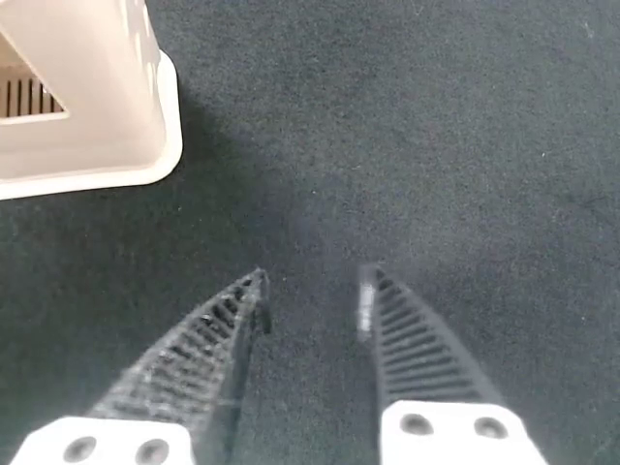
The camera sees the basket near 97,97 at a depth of thirteen centimetres.
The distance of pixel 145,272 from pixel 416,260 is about eleven centimetres.
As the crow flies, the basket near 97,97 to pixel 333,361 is twelve centimetres.
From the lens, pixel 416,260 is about nineteen centimetres away.
